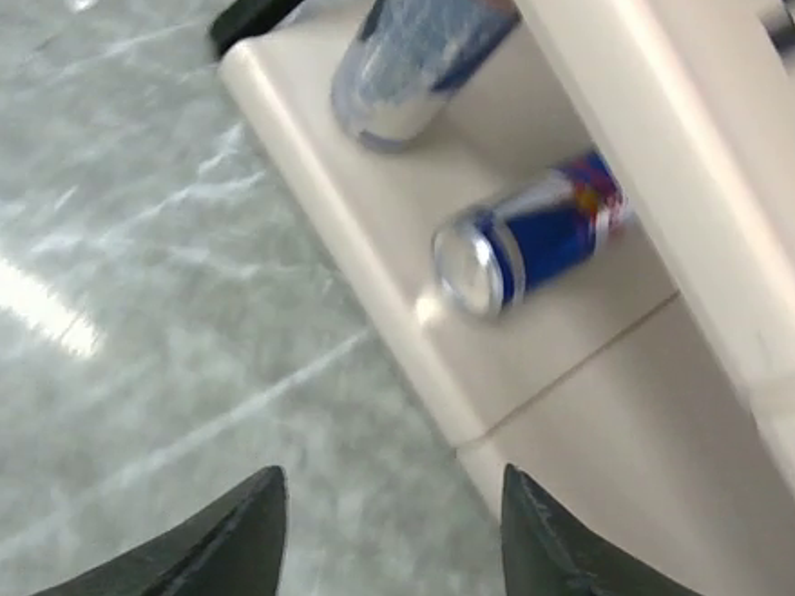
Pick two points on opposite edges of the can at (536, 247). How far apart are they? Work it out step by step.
Actual span ≈ 4.7 cm
Edges: (505, 196), (555, 277)
Span in pixels = √((555 - 505)² + (277 - 196)²) = 95 px
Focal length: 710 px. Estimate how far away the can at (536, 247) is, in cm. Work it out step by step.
Depth = focal length · actual span / span in pixels = 710 · 4.7 / 95 = 35.1 cm
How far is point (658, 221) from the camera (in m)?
0.190
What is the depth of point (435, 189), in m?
0.376
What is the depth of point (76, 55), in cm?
34.2
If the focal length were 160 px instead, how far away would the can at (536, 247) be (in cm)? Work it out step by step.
Depth = focal length · actual span / span in pixels = 160 · 4.7 / 95 = 7.9 cm
